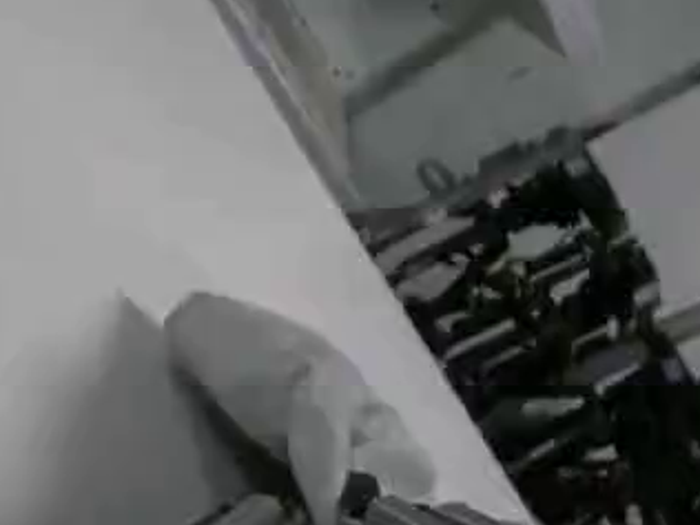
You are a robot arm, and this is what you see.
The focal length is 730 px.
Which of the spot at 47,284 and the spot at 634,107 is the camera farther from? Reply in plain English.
Comparing how far the spot at 47,284 and the spot at 634,107 are from the camera, the farther is the spot at 634,107.
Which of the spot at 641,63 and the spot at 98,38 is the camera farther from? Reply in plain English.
Comparing how far the spot at 641,63 and the spot at 98,38 are from the camera, the farther is the spot at 641,63.
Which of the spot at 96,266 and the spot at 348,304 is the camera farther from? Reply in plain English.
Comparing how far the spot at 96,266 and the spot at 348,304 are from the camera, the farther is the spot at 348,304.
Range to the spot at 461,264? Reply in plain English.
The estimated depth of the spot at 461,264 from the camera is 125.7 cm.
